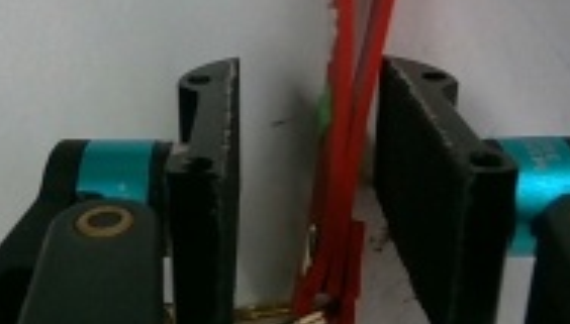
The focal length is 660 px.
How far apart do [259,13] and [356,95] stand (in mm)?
32

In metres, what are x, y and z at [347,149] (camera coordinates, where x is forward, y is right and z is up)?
(0.090, 0.008, 0.002)

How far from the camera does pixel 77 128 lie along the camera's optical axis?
0.388 ft

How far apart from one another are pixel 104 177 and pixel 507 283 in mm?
54

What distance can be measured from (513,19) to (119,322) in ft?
0.269

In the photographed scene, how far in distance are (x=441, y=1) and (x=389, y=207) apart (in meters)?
0.040

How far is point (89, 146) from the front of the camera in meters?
0.083

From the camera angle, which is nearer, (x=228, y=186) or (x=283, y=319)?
(x=228, y=186)

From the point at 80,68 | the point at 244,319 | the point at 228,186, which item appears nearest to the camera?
the point at 228,186

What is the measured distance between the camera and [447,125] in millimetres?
75

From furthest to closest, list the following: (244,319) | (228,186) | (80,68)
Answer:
(80,68) > (244,319) > (228,186)

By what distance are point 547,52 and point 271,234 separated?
53mm

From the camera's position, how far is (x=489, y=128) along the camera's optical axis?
10.7 centimetres

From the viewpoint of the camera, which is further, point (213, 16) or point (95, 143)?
point (213, 16)

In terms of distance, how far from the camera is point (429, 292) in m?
0.079

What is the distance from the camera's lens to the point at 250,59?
0.115 m

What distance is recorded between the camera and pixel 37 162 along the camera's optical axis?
0.119 m

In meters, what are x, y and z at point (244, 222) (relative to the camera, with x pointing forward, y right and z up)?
(0.111, -0.007, -0.010)

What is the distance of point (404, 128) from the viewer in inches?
3.30

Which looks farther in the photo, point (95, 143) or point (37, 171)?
point (37, 171)

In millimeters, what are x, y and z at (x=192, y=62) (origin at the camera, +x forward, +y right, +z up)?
(116, -17, 18)

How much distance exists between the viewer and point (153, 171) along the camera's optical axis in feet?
0.258

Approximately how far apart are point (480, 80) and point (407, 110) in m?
0.031
